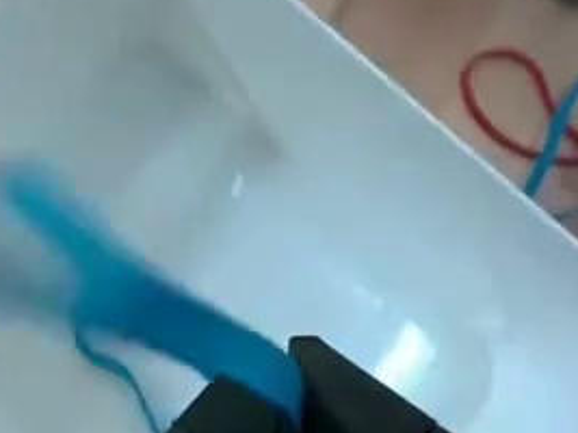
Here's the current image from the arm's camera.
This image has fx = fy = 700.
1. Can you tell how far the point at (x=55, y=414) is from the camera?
about 0.214 m
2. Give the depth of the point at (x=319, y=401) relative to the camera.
about 0.082 m
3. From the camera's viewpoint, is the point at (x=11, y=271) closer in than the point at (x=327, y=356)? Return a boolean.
false
